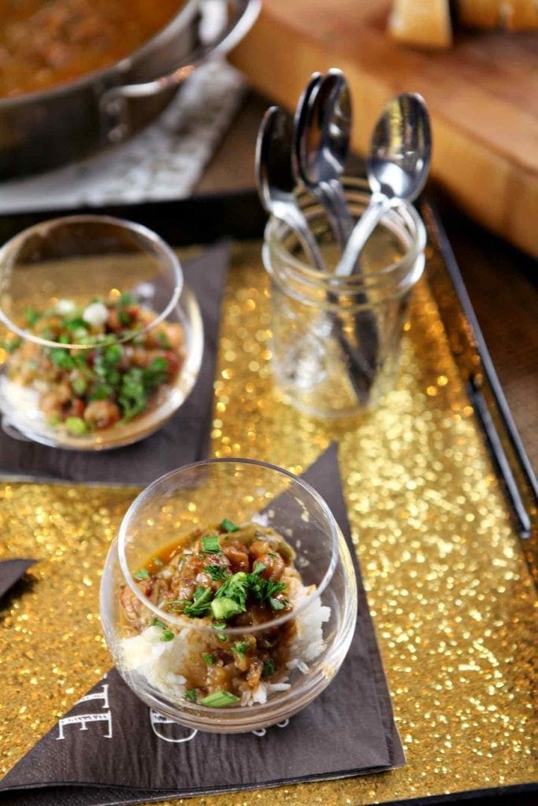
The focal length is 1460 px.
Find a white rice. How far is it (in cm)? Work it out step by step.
Pixel: (198, 643)
Endpoints: (122, 667), (322, 634)
Apparent span = sqrt((322 - 122)^2 + (667 - 634)^2) = 203 px
Physical span: about 6.2 cm
Distance from the camera = focal length * physical span / apparent span = 1460 * 6.2 / 203 = 44.6 cm
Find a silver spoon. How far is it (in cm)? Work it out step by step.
Pixel: (392, 167)
Endpoints: (346, 275), (419, 96)
Apparent span = sqrt((419 - 346)^2 + (275 - 96)^2) = 193 px
Physical span: about 7.5 cm
Distance from the camera = focal length * physical span / apparent span = 1460 * 7.5 / 193 = 56.7 cm
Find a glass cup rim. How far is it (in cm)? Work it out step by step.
Pixel: (211, 629)
Endpoints: (118, 549), (339, 541)
Apparent span = sqrt((339 - 118)^2 + (549 - 541)^2) = 221 px
Physical span: about 6.9 cm
Distance from the camera = focal length * physical span / apparent span = 1460 * 6.9 / 221 = 45.6 cm
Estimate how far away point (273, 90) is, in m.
0.702
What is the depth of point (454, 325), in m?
0.589
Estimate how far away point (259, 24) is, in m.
0.681
